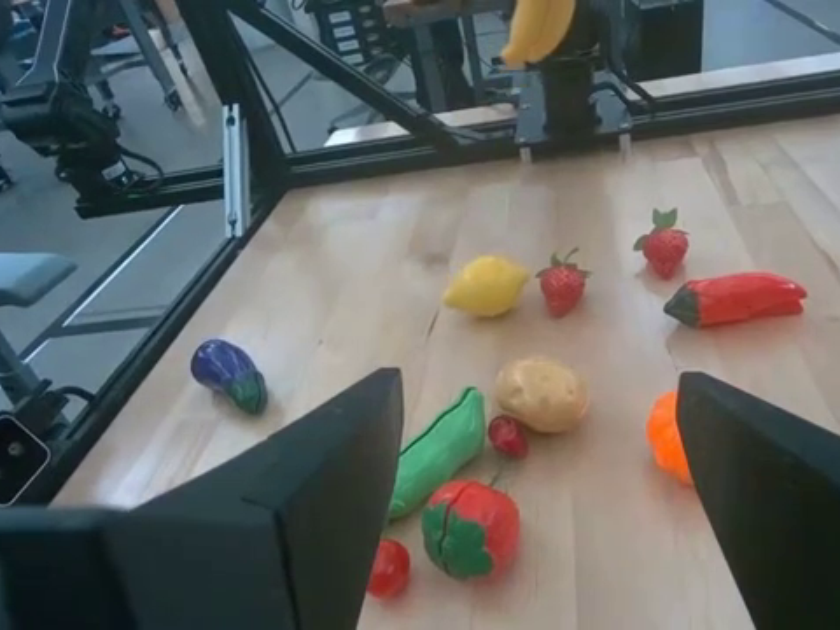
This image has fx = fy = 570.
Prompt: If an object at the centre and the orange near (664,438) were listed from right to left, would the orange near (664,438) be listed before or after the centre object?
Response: before

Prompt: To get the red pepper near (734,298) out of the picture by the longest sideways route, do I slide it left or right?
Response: left

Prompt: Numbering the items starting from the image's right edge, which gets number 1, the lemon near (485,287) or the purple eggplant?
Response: the lemon

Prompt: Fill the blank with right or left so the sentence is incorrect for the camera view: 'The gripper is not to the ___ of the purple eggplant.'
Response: right

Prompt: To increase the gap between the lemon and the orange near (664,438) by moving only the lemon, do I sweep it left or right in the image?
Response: left

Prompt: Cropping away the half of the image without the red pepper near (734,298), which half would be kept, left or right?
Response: right

